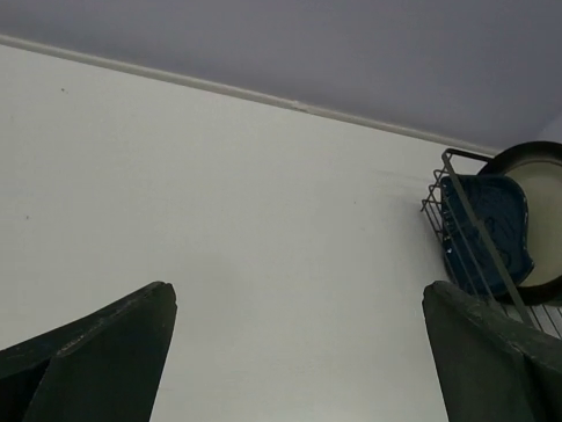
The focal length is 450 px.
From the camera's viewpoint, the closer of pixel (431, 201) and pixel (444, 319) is pixel (444, 319).
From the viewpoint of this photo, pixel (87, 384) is 10 cm away.
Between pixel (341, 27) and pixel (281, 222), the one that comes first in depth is pixel (281, 222).
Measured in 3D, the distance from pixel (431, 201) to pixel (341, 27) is 31 cm.
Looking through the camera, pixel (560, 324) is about 66 cm away.
